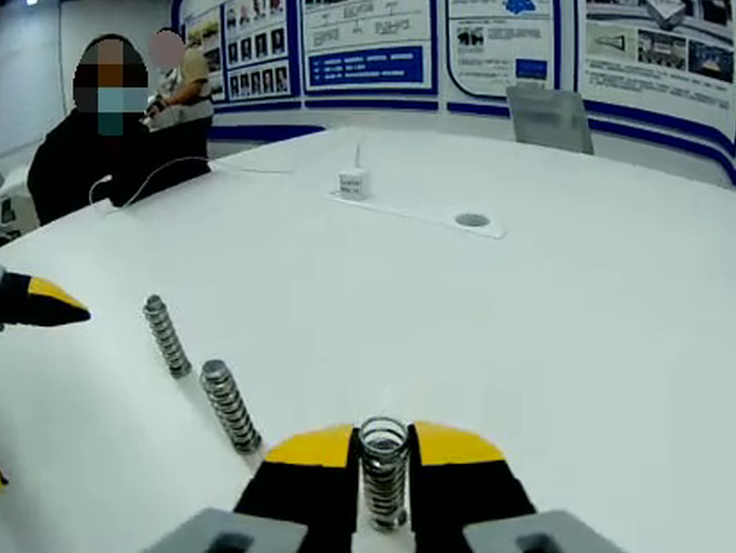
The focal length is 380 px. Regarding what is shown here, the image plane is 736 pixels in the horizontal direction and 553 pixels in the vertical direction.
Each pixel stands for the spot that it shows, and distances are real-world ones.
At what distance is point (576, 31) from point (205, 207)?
197.7 centimetres

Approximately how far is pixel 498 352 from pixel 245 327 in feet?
0.602

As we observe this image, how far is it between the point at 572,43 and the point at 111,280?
2.143m

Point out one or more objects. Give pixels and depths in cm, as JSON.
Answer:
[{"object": "spring", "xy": [384, 473], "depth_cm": 11.3}]

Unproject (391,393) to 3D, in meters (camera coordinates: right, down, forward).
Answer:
(0.013, 0.069, 0.213)

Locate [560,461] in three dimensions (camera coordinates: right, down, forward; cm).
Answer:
(9.6, 9.7, 15.7)

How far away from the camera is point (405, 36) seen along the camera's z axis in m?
2.036

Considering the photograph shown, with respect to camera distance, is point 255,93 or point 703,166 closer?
point 703,166

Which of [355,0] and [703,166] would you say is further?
[355,0]

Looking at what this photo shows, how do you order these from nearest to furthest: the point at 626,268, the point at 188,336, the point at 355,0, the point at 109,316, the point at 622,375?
1. the point at 622,375
2. the point at 188,336
3. the point at 109,316
4. the point at 626,268
5. the point at 355,0

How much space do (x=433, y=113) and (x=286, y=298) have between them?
2232 millimetres

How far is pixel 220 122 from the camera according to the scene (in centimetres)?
371.8

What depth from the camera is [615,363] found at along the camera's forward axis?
209 mm

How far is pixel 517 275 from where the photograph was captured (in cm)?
31.9

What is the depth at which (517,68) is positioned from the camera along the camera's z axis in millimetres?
1738

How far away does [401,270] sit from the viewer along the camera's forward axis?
34.0 cm

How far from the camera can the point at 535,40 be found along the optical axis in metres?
1.583

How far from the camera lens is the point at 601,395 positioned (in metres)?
0.189
